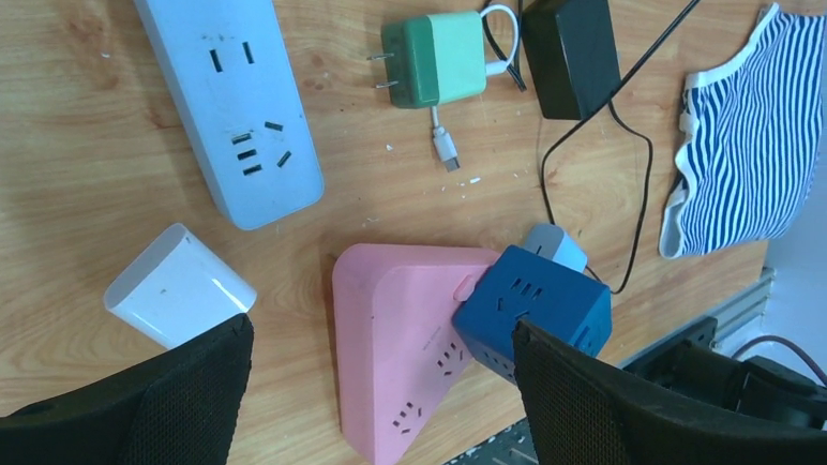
Prompt: Would a block dropped immediately to the image-right of the pink triangular power strip crowd the space between the pink triangular power strip and the white adapter block located at 216,40?
A) yes
B) no
Response: B) no

Prompt: If the frame were rotated by one half-turn, where would the dark blue cube socket adapter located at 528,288 sit relative to the white adapter block located at 216,40, left or right?
A) right
B) left
Response: B) left

Prompt: If the pink triangular power strip and the dark blue cube socket adapter swapped places, on which side of the pink triangular power strip would the dark blue cube socket adapter then be in the image, right or left?
A) right
B) left
Response: B) left

Prompt: Which is safer from a crop that removes the bottom part of the photo, the white adapter block located at 216,40 or the dark blue cube socket adapter?
A) the white adapter block
B) the dark blue cube socket adapter
Response: A) the white adapter block

Prompt: After applying np.flipud to the image, which would appear higher, the dark blue cube socket adapter or the white adapter block located at 216,40?
A) the dark blue cube socket adapter
B) the white adapter block
Response: A) the dark blue cube socket adapter

